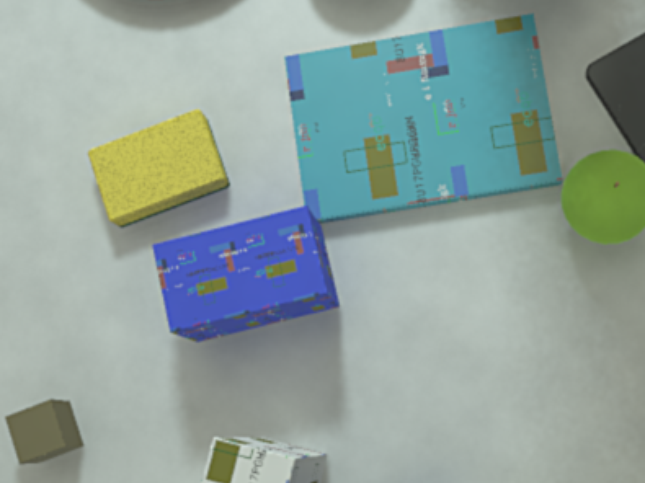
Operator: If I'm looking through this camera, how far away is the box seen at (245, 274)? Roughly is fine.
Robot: approximately 77 centimeters
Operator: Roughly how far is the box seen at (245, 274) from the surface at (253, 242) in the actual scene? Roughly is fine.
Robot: approximately 3 centimeters
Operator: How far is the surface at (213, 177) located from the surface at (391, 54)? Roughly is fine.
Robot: approximately 18 centimeters
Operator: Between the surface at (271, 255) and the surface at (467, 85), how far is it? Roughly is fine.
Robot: approximately 23 centimeters
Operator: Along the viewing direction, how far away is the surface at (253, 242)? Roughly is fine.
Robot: approximately 78 centimeters
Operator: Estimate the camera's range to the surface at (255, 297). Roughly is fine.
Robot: approximately 77 centimeters
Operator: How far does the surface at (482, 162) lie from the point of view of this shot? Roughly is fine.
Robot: approximately 83 centimeters
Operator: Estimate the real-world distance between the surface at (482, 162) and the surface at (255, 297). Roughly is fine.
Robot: approximately 22 centimeters
